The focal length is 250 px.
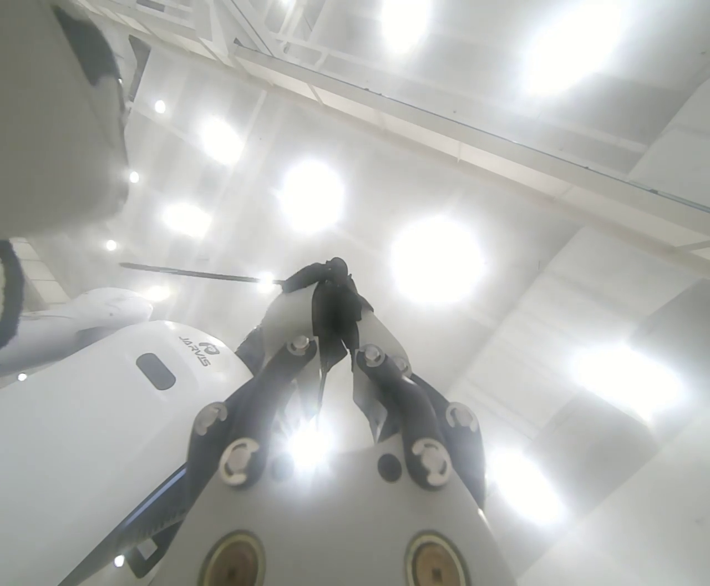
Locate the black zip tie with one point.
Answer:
(194,273)

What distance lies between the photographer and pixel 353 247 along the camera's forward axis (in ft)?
8.96

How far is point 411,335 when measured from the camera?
2.62 meters
